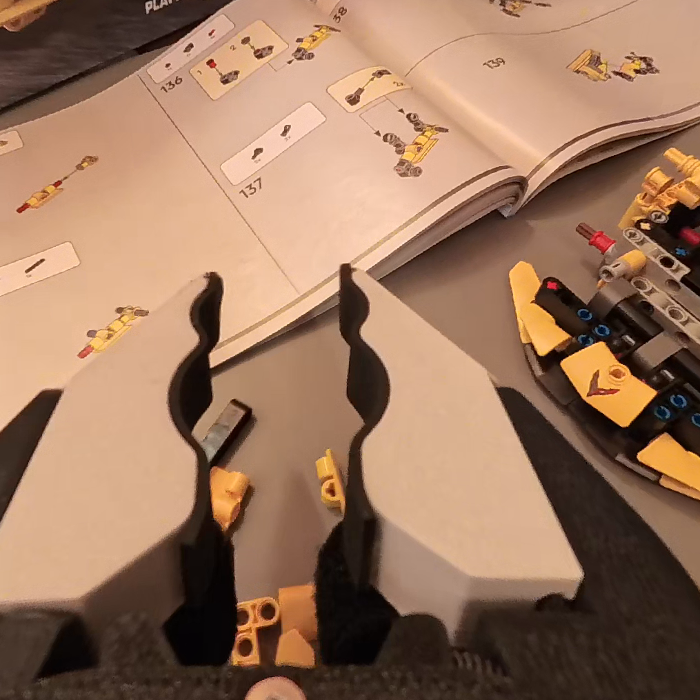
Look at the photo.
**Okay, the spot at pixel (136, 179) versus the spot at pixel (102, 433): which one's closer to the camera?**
The spot at pixel (102, 433)

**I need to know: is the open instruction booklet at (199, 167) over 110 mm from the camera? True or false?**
True

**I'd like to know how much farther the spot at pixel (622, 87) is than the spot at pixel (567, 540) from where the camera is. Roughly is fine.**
235 mm

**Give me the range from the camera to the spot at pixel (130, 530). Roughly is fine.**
68 mm

